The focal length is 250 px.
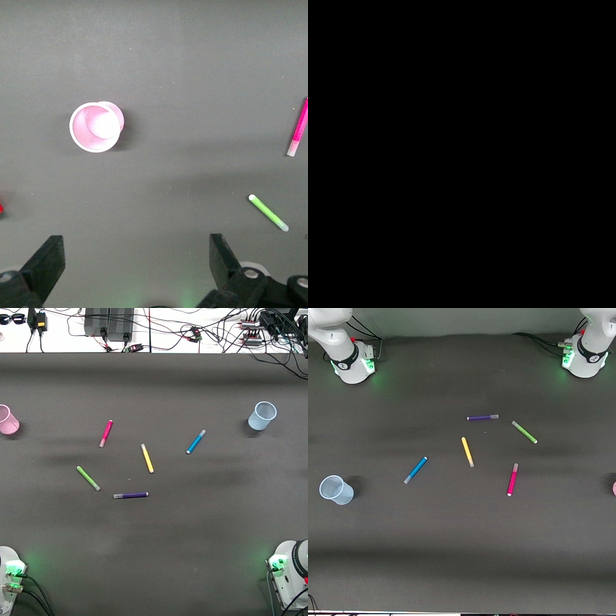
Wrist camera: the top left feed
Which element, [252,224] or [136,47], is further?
[252,224]

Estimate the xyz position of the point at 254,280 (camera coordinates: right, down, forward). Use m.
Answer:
(0.041, 0.051, 0.099)

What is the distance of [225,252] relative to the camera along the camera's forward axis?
12.4 centimetres

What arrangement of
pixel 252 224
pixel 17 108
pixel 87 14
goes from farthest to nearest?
pixel 252 224
pixel 17 108
pixel 87 14

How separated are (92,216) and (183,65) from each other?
1.316 feet

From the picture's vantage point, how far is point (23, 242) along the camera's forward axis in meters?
0.614

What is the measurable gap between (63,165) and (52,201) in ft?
0.316

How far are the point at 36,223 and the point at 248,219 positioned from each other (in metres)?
0.515

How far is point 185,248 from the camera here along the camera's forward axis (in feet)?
2.033

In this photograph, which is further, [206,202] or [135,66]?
[206,202]

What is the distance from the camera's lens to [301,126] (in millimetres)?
532

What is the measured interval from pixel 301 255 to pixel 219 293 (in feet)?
2.228

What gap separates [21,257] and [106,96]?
462 millimetres

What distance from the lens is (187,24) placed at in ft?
1.599

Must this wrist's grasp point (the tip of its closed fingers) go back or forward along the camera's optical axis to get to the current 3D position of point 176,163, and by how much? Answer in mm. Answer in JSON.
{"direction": "forward", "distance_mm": 398}

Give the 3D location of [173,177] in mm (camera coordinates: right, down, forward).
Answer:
(45, 54, 570)

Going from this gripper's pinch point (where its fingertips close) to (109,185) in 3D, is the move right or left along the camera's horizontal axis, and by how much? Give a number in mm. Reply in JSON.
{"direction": "left", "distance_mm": 91}

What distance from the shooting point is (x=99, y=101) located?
1.723ft

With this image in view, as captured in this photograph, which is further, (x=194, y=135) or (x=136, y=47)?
(x=194, y=135)

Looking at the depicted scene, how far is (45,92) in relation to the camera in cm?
51.9

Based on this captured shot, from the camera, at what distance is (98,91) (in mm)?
520

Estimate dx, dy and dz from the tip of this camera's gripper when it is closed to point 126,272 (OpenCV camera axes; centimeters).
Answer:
(-6.0, 24.3, 47.4)

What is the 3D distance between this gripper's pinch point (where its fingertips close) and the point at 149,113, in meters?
0.398

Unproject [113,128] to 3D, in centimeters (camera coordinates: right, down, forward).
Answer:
(-8.6, -5.6, 53.5)

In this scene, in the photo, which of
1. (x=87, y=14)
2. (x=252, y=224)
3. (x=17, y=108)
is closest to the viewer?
(x=87, y=14)

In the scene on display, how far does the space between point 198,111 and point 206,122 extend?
32mm

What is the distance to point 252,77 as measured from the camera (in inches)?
20.24
